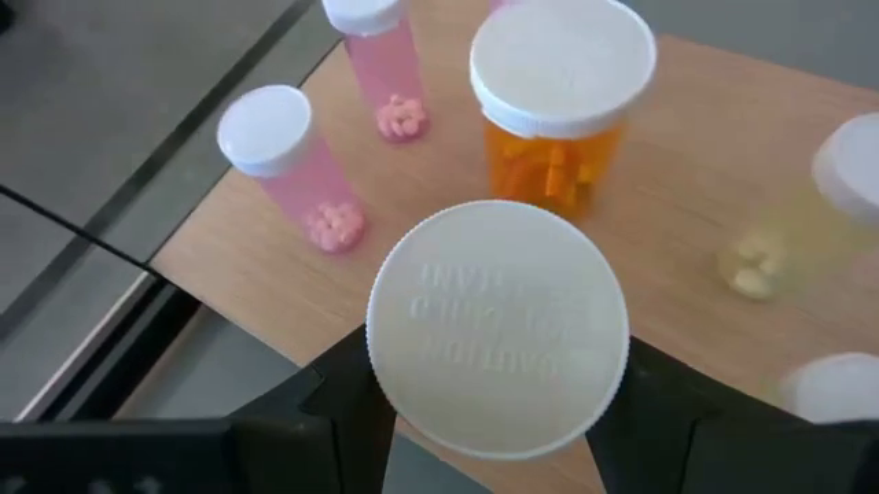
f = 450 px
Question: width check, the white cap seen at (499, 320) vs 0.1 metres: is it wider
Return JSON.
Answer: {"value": false}

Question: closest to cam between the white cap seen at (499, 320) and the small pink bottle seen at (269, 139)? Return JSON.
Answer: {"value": "white cap"}

